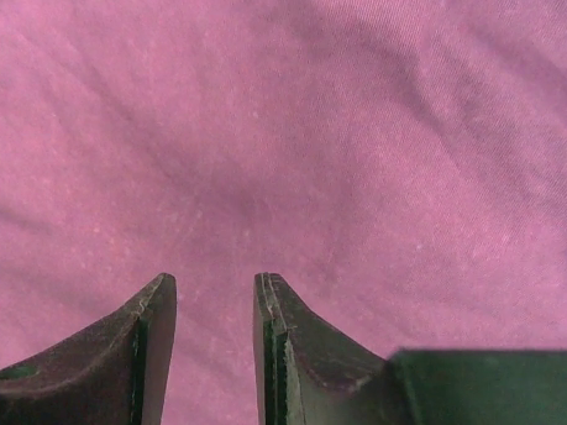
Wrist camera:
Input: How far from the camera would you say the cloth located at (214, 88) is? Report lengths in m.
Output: 0.17
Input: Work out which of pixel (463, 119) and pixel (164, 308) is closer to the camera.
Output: pixel (164, 308)
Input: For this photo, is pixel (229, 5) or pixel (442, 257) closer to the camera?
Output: pixel (229, 5)
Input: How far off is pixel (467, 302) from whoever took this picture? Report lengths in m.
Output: 0.20
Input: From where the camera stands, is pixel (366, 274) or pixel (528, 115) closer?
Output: pixel (528, 115)
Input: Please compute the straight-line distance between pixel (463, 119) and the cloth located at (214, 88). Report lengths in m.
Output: 0.09
